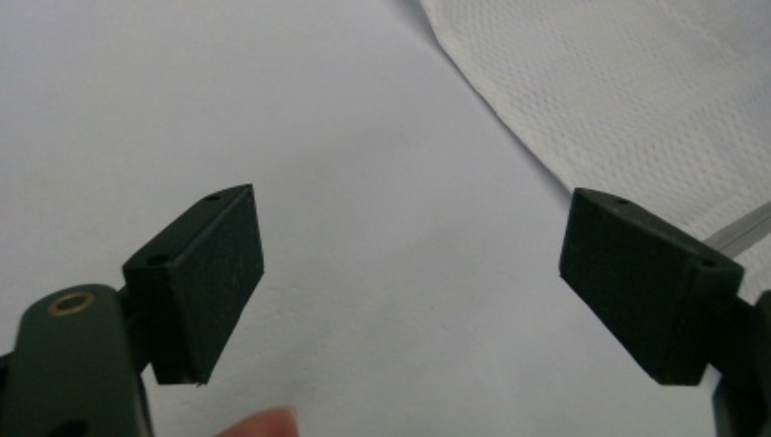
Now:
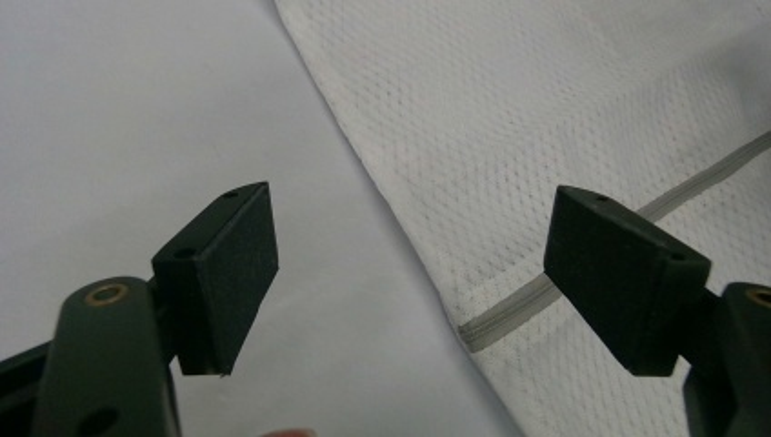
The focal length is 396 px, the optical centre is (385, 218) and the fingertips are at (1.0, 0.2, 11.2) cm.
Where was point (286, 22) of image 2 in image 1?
[442, 44]
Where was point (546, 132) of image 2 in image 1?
[686, 117]
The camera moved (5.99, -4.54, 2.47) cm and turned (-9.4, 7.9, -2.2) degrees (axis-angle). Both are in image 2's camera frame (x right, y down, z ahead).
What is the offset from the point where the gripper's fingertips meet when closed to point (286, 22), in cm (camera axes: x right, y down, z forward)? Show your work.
Match in image 1: (442, 44)
Lens distortion: small
Corrected for the turn = (442, 44) rotated by (9.4, -7.9, 2.2) degrees = (398, -36)
Parallax in x = 398 − 286 = 112 px
Pixels from centre = 398 − 385 = 13 px
Depth = (focal length × move right − pixels from centre × move ahead) ÷ parallax = (396 × 5.99 − 13 × 2.47) ÷ 112 = (2372.04 − 32.11) ÷ 112 = 2339.93 ÷ 112 = 20.9 cm
Right of the camera = (x − centre x) × depth ÷ focal length = (286 − 385) × 20.9 ÷ 396 = -5.2 cm
Down from the camera = (y − centre y) × depth ÷ focal length = (22 − 218) × 20.9 ÷ 396 = -10.3 cm
Offset = (right, down, depth) − fingertips = (-5.2, -10.3, 20.9) − (1.0, 0.2, 11.2) = (-6.2, -10.5, 9.7) cm
Between the fingers? no
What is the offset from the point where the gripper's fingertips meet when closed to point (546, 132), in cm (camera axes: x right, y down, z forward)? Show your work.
Match in image 1: (686, 117)
Lens distortion: small
Corrected for the turn = (686, 117) rotated by (9.4, -7.9, 2.2) degrees = (625, 67)
Parallax in x = 625 − 546 = 79 px
Pixels from centre = 625 − 385 = 240 px
Depth = (focal length × move right − pixels from centre × move ahead) ÷ parallax = (396 × 5.99 − 240 × 2.47) ÷ 79 = (2372.04 − 592.8) ÷ 79 = 1779.24 ÷ 79 = 22.5 cm
Right of the camera = (x − centre x) × depth ÷ focal length = (546 − 385) × 22.5 ÷ 396 = 9.1 cm
Down from the camera = (y − centre y) × depth ÷ focal length = (132 − 218) × 22.5 ÷ 396 = -4.9 cm
Offset = (right, down, depth) − fingertips = (9.1, -4.9, 22.5) − (1.0, 0.2, 11.2) = (8.1, -5.1, 11.3) cm
Between the fingers? no
